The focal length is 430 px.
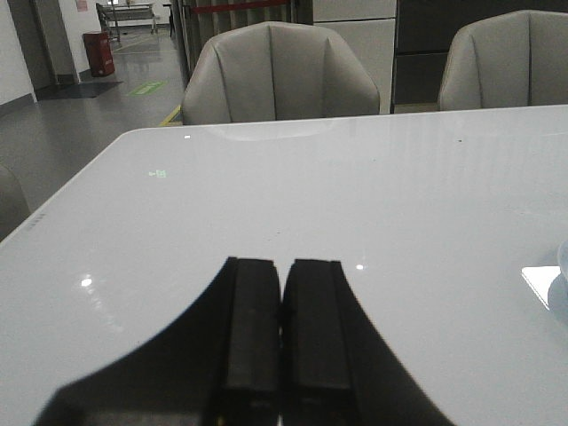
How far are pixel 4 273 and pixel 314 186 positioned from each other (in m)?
0.374

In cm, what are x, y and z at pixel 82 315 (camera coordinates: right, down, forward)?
(-17.7, 10.7, 38.4)

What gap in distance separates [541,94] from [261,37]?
2.299 feet

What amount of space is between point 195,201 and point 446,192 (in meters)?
0.328

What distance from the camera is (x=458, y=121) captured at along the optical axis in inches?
32.57

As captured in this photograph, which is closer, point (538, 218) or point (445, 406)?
point (445, 406)

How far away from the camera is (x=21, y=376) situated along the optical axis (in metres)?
0.324

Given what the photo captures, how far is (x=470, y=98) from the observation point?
1.003m

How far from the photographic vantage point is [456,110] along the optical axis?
97.1 centimetres

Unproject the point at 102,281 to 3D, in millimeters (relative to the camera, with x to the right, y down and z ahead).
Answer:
(-178, 87, 428)

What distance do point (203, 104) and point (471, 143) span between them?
62.4cm

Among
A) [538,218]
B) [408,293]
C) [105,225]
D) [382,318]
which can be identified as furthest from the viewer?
[105,225]

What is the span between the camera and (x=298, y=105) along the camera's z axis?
3.800ft

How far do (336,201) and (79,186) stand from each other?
0.380m

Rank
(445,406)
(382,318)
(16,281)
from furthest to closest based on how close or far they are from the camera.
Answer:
(16,281)
(382,318)
(445,406)

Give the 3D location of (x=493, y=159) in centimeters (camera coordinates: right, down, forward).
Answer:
(30.8, -5.0, 64.9)

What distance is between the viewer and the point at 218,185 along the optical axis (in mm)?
629

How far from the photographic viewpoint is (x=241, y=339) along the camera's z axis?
0.084 meters

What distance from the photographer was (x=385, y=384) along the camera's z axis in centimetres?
7.3

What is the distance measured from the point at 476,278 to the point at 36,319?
0.391m

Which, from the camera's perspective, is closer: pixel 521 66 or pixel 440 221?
pixel 440 221

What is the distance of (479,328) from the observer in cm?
33.9

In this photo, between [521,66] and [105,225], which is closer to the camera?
[105,225]
